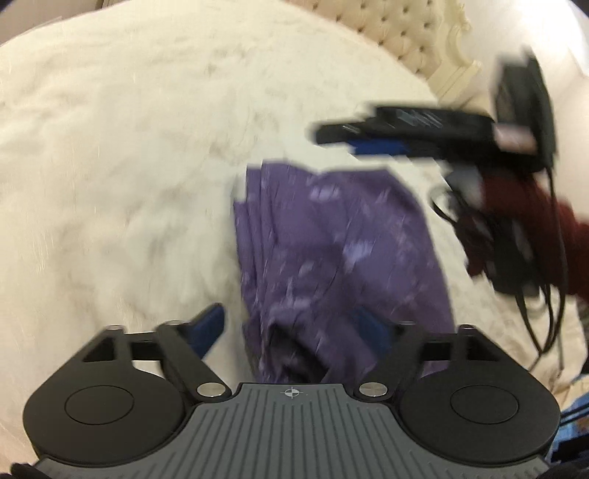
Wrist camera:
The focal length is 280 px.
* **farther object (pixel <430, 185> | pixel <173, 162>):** Pixel <430, 185>.
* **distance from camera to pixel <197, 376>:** 2.6 inches.
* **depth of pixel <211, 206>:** 9.3 inches.
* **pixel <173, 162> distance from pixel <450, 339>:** 9.8 inches.
